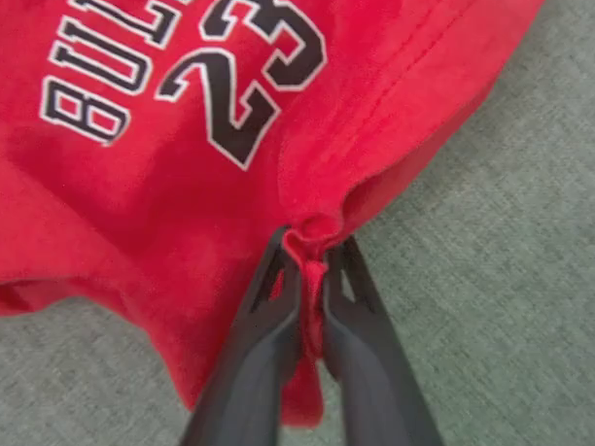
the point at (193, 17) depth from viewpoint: 118 millimeters
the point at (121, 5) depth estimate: 119 millimeters
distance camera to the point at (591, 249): 125 millimeters
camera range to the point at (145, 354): 119 millimeters
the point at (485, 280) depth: 123 millimeters
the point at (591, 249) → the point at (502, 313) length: 30 millimeters
